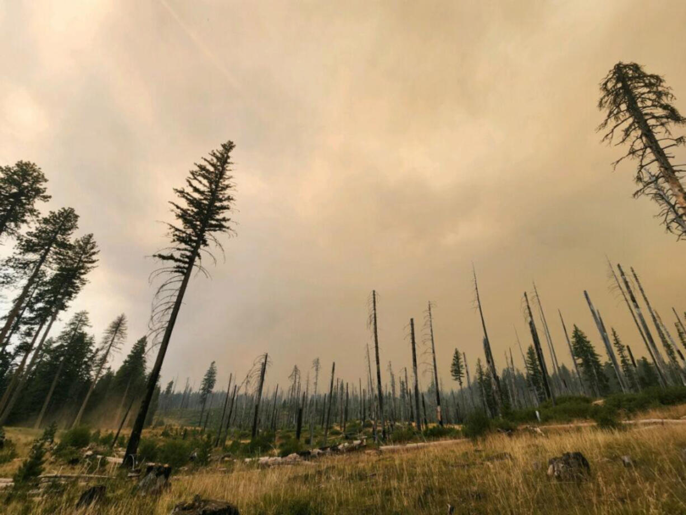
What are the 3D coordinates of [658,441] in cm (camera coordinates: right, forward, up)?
(843, 709, -491)

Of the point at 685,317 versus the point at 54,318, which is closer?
the point at 54,318

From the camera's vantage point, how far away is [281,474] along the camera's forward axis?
8.69 meters

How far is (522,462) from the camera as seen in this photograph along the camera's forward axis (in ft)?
22.2

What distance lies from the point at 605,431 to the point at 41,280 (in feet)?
132

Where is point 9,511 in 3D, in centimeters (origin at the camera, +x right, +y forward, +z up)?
(-614, 489, -468)

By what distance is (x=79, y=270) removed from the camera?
26.7m

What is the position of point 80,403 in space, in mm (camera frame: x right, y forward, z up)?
(-45023, 45531, -24981)

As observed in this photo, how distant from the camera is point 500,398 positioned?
22.8 meters

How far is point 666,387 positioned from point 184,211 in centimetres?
3653

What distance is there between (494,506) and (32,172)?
110 ft

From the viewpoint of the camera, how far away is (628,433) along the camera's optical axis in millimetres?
8625

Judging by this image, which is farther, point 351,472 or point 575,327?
point 575,327

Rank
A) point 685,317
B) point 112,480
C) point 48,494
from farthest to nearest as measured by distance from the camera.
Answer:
point 685,317 → point 112,480 → point 48,494

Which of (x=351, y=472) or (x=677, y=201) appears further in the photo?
(x=677, y=201)

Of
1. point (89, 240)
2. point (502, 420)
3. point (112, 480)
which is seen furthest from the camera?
point (89, 240)

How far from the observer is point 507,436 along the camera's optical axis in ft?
40.6

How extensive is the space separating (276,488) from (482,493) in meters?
4.76

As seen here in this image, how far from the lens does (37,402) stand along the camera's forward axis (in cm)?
4053

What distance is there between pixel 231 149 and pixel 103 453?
2010 centimetres

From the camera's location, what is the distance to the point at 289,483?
24.2 feet

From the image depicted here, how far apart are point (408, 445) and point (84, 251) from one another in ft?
113

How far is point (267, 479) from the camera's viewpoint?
7.26 metres
